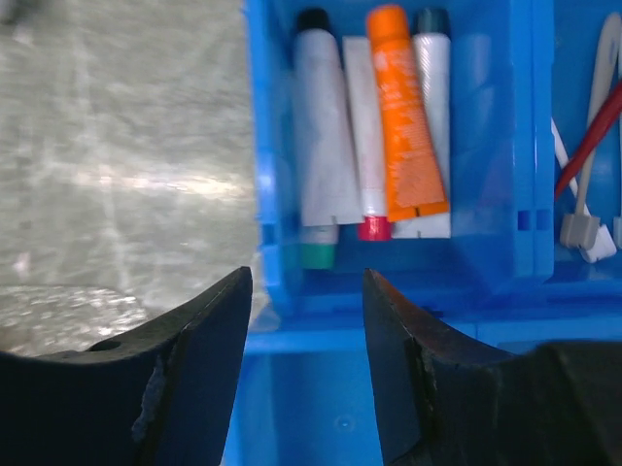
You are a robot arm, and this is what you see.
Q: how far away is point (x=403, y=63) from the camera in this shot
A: 26.6 cm
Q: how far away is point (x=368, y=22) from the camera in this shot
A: 27.5 cm
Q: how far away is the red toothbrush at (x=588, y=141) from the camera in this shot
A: 28.8 cm
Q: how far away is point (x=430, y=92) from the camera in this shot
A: 28.4 cm
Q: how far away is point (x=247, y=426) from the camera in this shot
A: 25.4 cm
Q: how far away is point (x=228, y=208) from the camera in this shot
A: 32.6 cm
